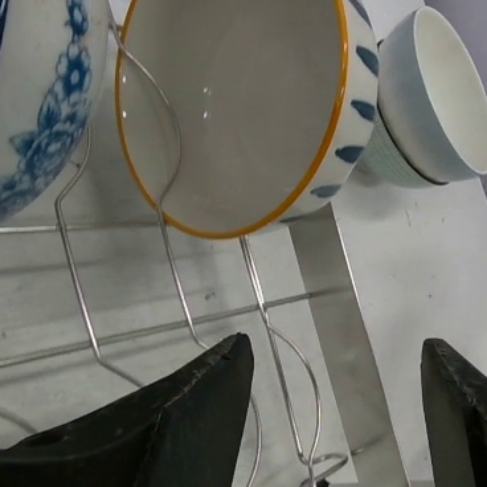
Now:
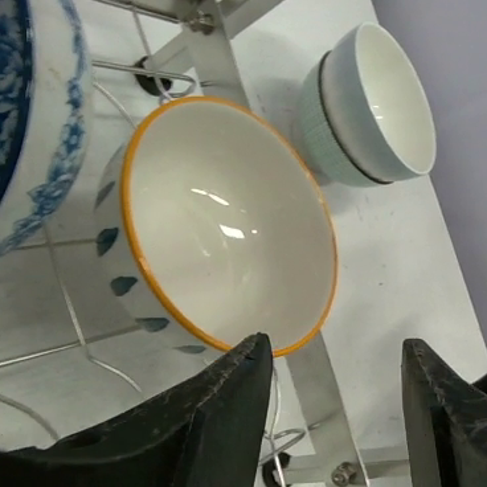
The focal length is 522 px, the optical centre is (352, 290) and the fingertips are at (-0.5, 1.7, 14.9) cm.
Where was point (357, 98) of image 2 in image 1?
[415, 86]
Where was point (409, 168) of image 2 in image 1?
[468, 166]
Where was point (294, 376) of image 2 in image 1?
[337, 392]
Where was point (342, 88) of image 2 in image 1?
[398, 75]
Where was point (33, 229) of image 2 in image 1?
[23, 195]
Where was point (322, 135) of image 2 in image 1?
[374, 127]
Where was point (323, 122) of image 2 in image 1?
[375, 113]
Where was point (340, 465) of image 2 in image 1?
out of view
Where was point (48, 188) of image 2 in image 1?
[38, 138]
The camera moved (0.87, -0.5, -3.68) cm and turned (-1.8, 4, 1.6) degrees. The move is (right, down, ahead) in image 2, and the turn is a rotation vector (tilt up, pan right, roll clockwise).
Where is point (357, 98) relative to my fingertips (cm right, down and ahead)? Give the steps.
Same point in image 1: (415, 86)
Lens distortion: small
With the camera's turn undone = (415, 86) rotated by (1.8, -4, -1.6) degrees = (373, 67)
Shift in y = 67 - 98 = -31 px
Pixels from centre = 67 - 290 = -223 px
Depth = (focal length × move down - pixels from centre × move ahead) / shift = (522 × (-0.5) - (-223) × (-3.68)) / (-31) = (-261 - 820.64) / (-31) = -1081.64 / (-31) = 34.9 cm
Right of the camera = (x - centre x) × depth / focal length = (357 - 352) × 34.9 / 522 = 0.3 cm
Down from the camera = (y - centre y) × depth / focal length = (98 - 290) × 34.9 / 522 = -12.8 cm
From the fingertips = (right, down, depth) - fingertips = (0.3, -12.8, 34.9) - (-0.5, 1.7, 14.9) = (0.8, -14.5, 20.0) cm
Would closing now pinch that exact spot? no
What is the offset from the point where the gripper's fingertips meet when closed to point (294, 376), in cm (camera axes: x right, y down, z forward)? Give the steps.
Same point in image 1: (337, 392)
Lens distortion: small
With the camera's turn undone = (337, 392) rotated by (1.8, -4, -1.6) degrees = (303, 376)
Shift in x = 303 - 294 = 9 px, too small to triangulate
Depth by eye ≈ 29.2 cm
Right of the camera = (x - centre x) × depth / focal length = (294 - 352) × 29.2 / 522 = -3.2 cm
Down from the camera = (y - centre y) × depth / focal length = (376 - 290) × 29.2 / 522 = 4.8 cm
From the fingertips = (right, down, depth) - fingertips = (-3.2, 4.8, 29.2) - (-0.5, 1.7, 14.9) = (-2.7, 3.1, 14.3) cm
Would closing now pinch that exact spot? no
